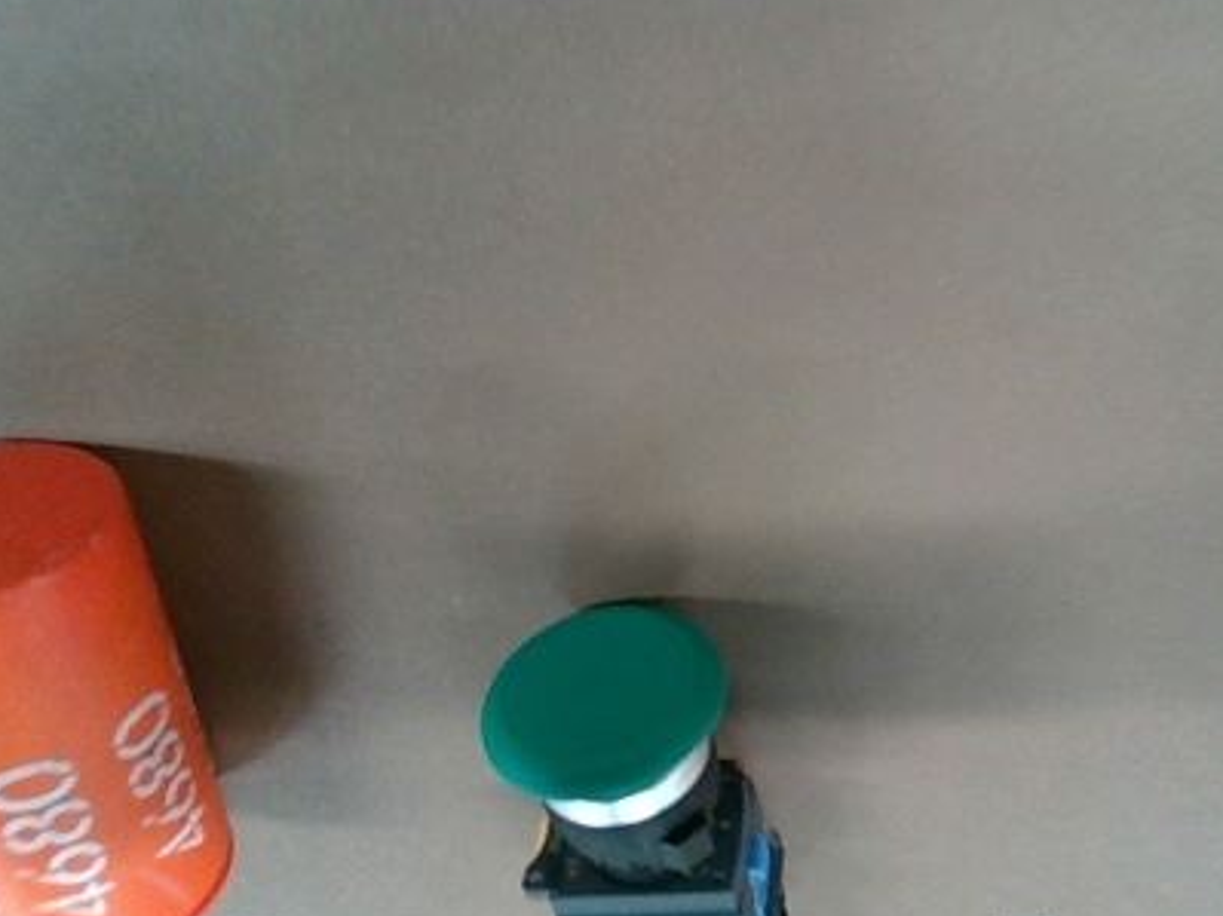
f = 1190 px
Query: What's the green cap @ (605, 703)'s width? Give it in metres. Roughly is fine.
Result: 0.04 metres
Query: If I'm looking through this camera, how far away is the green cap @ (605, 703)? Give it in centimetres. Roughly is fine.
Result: 18 centimetres
